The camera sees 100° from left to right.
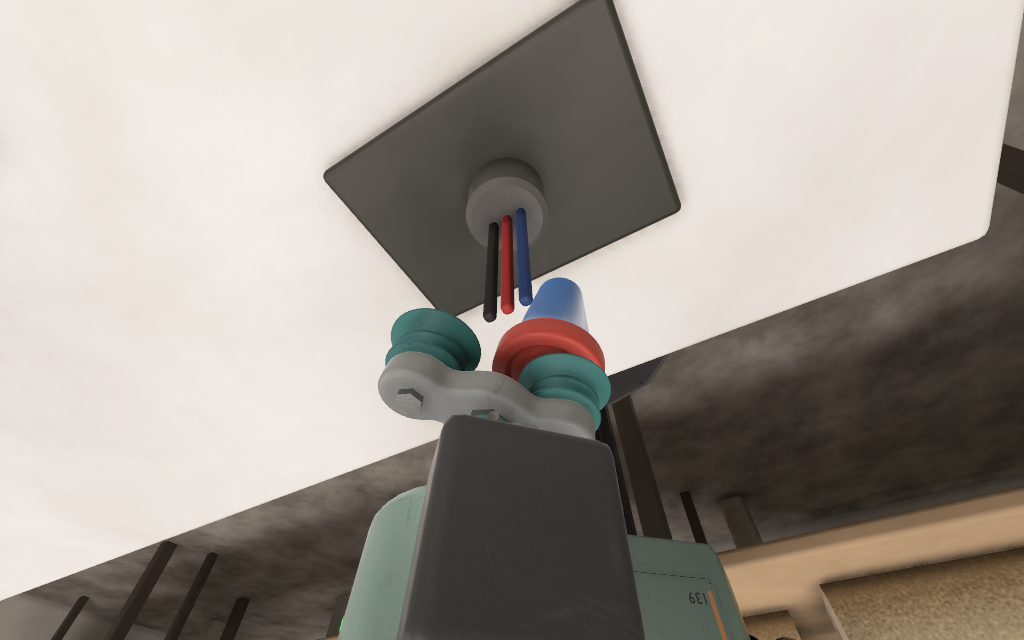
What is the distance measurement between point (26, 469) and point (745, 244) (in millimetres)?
1128

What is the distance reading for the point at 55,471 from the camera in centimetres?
71.3

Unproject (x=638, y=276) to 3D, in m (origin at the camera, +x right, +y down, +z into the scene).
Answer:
(0.141, -0.048, 0.478)

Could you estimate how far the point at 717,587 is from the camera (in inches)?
27.75

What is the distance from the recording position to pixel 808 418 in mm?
1906

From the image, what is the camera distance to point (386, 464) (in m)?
2.102

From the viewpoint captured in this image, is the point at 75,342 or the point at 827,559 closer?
the point at 75,342

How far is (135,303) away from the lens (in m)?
0.494

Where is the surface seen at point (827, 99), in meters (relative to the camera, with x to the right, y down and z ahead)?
(0.268, -0.188, 0.365)

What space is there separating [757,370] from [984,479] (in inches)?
67.80

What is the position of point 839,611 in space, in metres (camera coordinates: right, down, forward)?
(0.812, 0.722, 1.062)

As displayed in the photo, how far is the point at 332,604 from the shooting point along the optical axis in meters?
3.328

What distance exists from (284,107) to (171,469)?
667 mm

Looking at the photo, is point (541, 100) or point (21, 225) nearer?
point (541, 100)

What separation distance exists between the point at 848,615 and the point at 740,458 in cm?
109.6

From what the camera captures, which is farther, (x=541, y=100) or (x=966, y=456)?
(x=966, y=456)

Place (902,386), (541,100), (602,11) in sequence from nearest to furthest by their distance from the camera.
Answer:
(602,11), (541,100), (902,386)

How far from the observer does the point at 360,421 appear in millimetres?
637

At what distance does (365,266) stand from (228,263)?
14.6cm

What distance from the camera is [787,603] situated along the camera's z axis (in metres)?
1.244

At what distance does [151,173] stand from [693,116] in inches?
19.50

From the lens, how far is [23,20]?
324 mm

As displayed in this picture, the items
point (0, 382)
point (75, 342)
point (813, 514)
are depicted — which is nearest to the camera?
point (75, 342)
